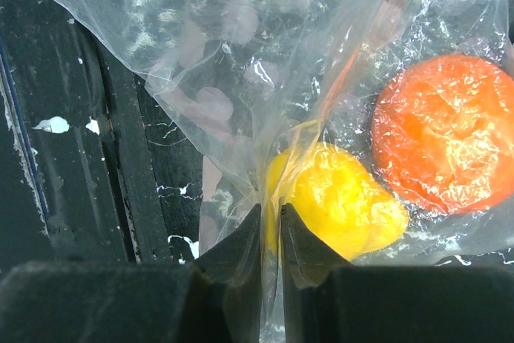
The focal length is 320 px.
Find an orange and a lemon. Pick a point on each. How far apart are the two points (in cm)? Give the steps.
Orange: at (455, 131), depth: about 15.4 cm
Lemon: at (340, 198), depth: about 17.1 cm
Offset across the image: about 6.2 cm
Depth offset = 17.1 - 15.4 = 1.7 cm
Straight-line distance = sqrt(offset across the image^2 + depth offset^2) = sqrt(6.2^2 + 1.7^2) = 6.4 cm
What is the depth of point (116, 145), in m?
0.239
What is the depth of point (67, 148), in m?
0.243
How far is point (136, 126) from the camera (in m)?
0.232
